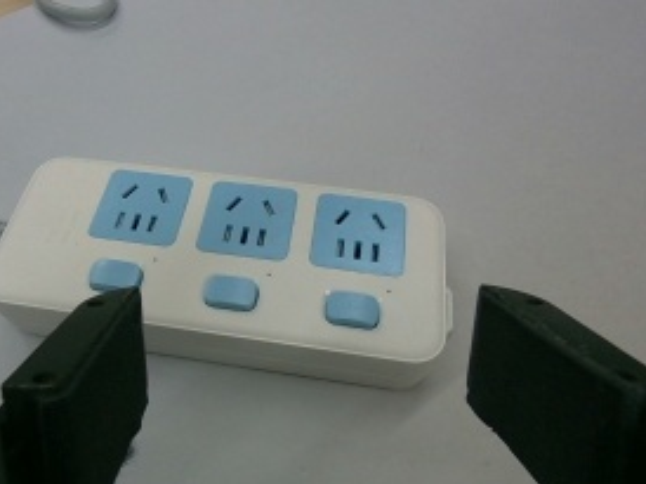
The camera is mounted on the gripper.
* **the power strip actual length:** 166 mm.
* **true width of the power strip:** 75 mm.
